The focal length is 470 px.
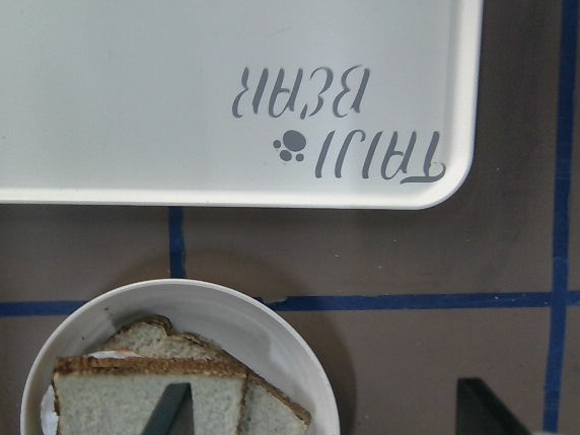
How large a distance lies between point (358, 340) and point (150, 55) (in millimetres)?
224

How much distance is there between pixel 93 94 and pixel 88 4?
0.180 ft

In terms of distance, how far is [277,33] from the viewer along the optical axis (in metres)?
0.288

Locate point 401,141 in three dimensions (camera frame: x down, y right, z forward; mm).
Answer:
(-47, 69, 292)

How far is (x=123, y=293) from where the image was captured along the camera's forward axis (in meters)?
0.281

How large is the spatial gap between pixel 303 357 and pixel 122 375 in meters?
0.106

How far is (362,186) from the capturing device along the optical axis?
0.295m

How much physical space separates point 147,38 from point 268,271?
0.538 ft

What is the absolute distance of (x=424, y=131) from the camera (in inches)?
11.44

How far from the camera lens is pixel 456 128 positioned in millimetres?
286

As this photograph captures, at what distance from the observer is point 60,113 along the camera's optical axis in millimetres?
297

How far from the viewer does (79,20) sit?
291mm

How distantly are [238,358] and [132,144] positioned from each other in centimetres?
15.4

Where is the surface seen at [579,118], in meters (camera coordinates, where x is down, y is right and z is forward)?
(-0.061, 0.178, 0.288)

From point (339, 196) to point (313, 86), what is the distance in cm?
7.0

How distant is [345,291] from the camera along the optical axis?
30.3 cm

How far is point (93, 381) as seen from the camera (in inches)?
10.47

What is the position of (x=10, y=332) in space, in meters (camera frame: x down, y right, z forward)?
(0.077, -0.188, 0.315)
